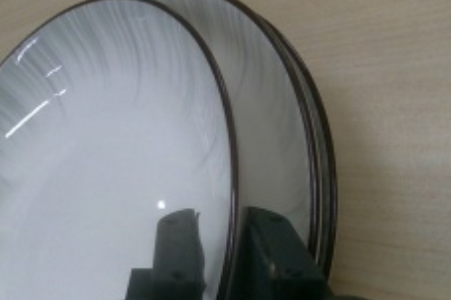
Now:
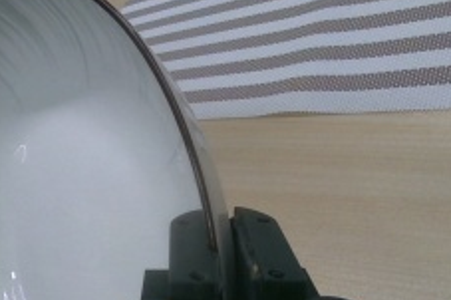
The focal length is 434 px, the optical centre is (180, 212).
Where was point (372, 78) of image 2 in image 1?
out of view
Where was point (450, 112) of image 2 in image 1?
out of view
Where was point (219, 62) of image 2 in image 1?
out of view
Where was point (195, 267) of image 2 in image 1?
on the gripper
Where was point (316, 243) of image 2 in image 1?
[347, 9]
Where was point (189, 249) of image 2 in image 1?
on the gripper
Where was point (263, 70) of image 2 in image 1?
out of view
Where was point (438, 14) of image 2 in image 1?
out of view
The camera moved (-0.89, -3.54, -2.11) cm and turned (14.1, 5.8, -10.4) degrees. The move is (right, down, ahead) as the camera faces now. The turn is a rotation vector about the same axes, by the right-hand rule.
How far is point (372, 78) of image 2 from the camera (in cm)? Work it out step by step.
In image 1: out of view, so can't triangulate
Depth by eye ≈ 21.9 cm
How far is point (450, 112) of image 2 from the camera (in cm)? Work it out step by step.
In image 1: out of view, so can't triangulate
Depth by eye ≈ 18.8 cm
